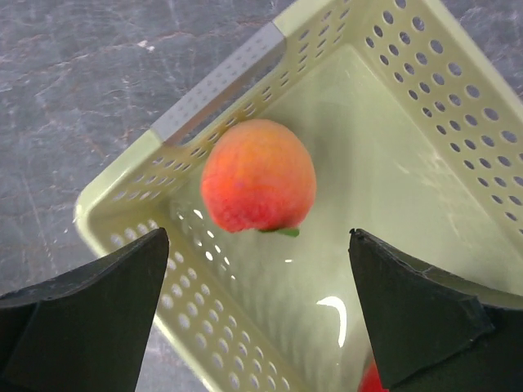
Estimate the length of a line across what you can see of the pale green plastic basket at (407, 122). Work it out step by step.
Real size ≈ 20.9 cm
Edges: (172, 344), (496, 73)
Size in the image = √((496 - 172)² + (344 - 73)²) = 422 px
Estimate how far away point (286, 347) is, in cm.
24.8
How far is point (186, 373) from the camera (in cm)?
25.5
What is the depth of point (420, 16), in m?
0.16
